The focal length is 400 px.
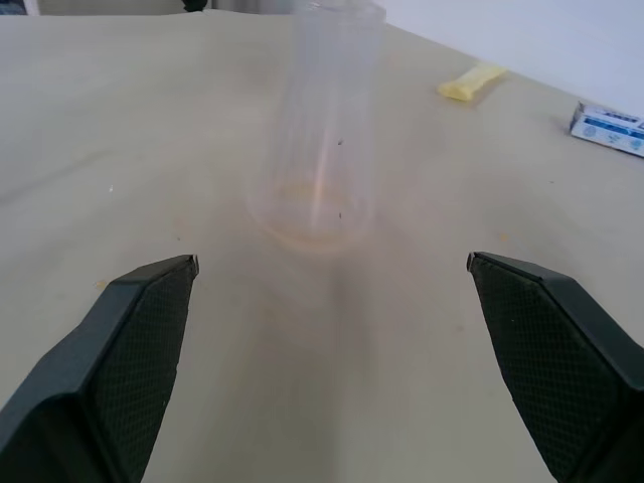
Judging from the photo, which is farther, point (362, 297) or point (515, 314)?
point (362, 297)

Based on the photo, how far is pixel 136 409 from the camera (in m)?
0.066

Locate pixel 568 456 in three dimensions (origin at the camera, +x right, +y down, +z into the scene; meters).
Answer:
(0.042, 0.036, 0.065)

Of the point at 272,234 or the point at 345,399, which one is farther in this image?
the point at 272,234

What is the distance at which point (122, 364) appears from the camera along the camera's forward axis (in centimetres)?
6.2

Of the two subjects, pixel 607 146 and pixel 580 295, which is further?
pixel 607 146

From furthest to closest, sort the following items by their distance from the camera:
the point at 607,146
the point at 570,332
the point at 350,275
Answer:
the point at 607,146 → the point at 350,275 → the point at 570,332

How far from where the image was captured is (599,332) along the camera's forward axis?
2.48 inches

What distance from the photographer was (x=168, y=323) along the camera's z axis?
0.267 feet

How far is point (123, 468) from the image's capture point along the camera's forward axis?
0.205 feet

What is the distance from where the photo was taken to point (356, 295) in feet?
0.760

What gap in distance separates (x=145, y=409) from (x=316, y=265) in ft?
0.600

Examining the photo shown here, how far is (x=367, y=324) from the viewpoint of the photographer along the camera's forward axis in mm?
214

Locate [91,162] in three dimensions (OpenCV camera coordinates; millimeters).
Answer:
(-171, -60, 300)

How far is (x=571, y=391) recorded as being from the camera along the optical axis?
0.065 meters

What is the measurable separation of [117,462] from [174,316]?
0.099ft

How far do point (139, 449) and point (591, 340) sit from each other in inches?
3.00

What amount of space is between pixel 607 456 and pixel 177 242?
0.230 meters

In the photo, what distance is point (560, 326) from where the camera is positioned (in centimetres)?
6.7

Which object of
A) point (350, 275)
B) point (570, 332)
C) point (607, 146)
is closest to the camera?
point (570, 332)

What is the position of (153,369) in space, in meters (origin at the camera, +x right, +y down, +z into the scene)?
(-0.030, 0.024, 0.073)

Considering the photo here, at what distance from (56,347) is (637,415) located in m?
0.086

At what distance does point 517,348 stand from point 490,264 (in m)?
0.022
